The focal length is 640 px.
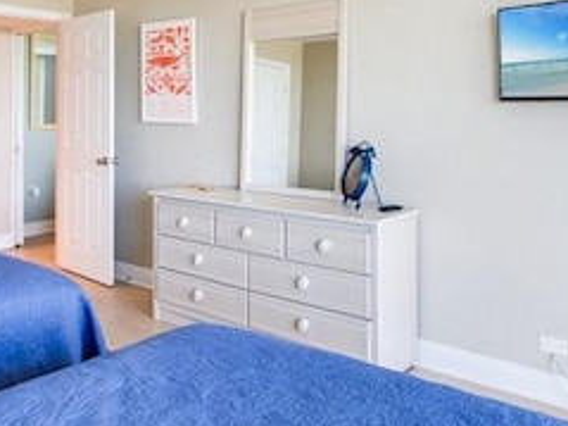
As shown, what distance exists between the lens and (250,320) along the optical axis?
365 cm

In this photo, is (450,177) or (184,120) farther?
(184,120)

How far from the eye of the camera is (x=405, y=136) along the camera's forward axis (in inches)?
135

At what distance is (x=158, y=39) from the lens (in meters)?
4.38

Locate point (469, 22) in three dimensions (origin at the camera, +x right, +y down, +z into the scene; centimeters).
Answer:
(89, -94, 314)

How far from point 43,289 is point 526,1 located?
242 cm

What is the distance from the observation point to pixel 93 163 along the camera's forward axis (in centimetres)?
468

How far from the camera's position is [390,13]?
337cm

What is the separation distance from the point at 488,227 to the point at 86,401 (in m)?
2.31

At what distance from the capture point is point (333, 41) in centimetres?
362

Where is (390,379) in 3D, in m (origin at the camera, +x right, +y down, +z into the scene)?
(0.24, 0.37, 1.64)

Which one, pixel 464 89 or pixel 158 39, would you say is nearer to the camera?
pixel 464 89

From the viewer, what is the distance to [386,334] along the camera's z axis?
326cm

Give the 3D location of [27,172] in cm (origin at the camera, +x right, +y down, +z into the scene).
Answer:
(-261, -42, 628)

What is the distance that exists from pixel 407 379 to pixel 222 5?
3062 mm

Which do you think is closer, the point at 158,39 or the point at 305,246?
the point at 305,246

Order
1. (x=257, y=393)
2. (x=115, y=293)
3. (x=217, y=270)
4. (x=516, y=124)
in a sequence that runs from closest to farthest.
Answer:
1. (x=257, y=393)
2. (x=516, y=124)
3. (x=217, y=270)
4. (x=115, y=293)

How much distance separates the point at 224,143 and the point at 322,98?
81 centimetres

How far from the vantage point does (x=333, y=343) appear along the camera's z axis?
3322mm

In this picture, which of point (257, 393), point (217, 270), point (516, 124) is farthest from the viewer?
point (217, 270)

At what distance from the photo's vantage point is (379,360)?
10.6 ft

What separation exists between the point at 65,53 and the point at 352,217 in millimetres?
2910

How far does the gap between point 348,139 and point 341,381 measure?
7.17 ft
